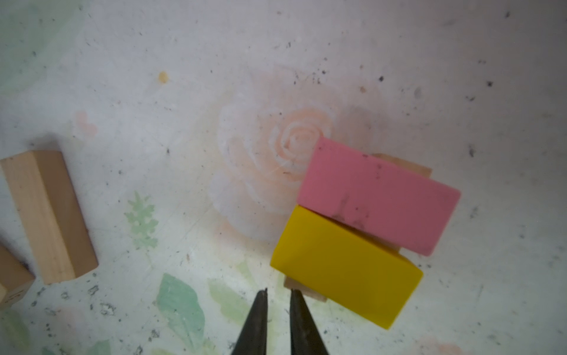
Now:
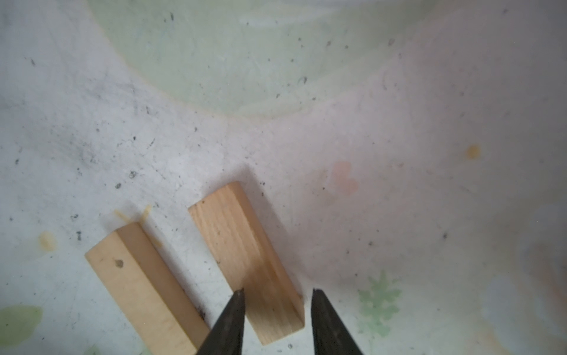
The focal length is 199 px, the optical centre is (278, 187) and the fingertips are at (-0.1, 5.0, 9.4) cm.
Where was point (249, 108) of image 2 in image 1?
[5, 87]
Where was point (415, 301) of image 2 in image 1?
[166, 211]
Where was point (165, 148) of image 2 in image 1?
out of view
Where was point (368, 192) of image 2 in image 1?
[105, 130]
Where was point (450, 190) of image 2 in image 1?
[159, 113]
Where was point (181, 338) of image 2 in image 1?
out of view
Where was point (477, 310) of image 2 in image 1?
[210, 206]
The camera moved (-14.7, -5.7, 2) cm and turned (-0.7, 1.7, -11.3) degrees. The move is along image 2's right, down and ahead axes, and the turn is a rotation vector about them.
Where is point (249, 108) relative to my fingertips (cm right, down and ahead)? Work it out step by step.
In image 1: (5, 87)
Lens distortion: small
Corrected for the turn = (5, 87) rotated by (0.7, -1.7, 11.3) degrees = (12, 25)
Shift in x = 12 - 249 = -237 px
Pixels from centre = 12 - 278 = -266 px
Depth = (focal length * move right - pixels from centre * move ahead) / shift = (199 * (-14.7) - (-266) * 2) / (-237) = (-2925.3 - (-532)) / (-237) = -2393.3 / (-237) = 10.1 cm
Right of the camera: about -1.4 cm
Down from the camera: about -3.8 cm
Offset = (right, down, depth) - fingertips = (-1.4, -3.8, 10.1) - (-0.1, 5.0, 9.4) = (-1.3, -8.8, 0.7) cm
Between the fingers? no
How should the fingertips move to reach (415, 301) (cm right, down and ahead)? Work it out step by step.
In image 1: (166, 211)
Lens distortion: small
Corrected for the turn = (166, 211) rotated by (0.7, -1.7, 11.3) degrees = (156, 186)
Shift in x = 156 - 415 = -259 px
Pixels from centre = 156 - 278 = -122 px
Depth = (focal length * move right - pixels from centre * move ahead) / shift = (199 * (-14.7) - (-122) * 2) / (-259) = (-2925.3 - (-244)) / (-259) = -2681.3 / (-259) = 10.4 cm
Right of the camera: about 7.2 cm
Down from the camera: about 5.6 cm
Offset = (right, down, depth) - fingertips = (7.2, 5.6, 10.4) - (-0.1, 5.0, 9.4) = (7.3, 0.6, 1.0) cm
Between the fingers? no
